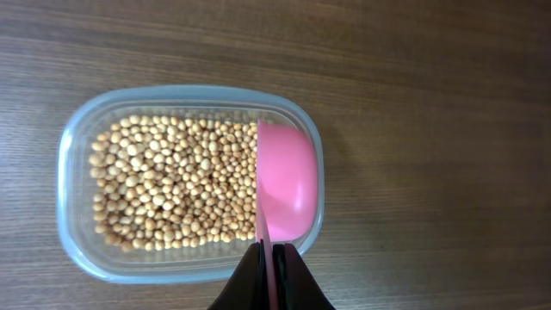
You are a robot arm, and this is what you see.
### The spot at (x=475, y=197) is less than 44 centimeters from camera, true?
Yes.

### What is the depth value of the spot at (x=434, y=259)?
29.5 centimeters.

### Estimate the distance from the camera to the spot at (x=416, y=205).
29.3 centimeters.

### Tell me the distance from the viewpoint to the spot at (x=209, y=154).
21.5 centimeters.

